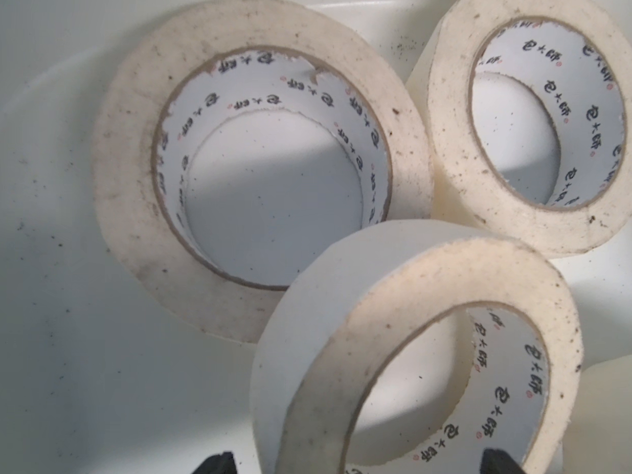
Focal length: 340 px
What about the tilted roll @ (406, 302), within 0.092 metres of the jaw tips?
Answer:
Yes.
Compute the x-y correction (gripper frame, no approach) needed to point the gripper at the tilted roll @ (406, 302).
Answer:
Right by 0.011 metres and up by 0.039 metres.
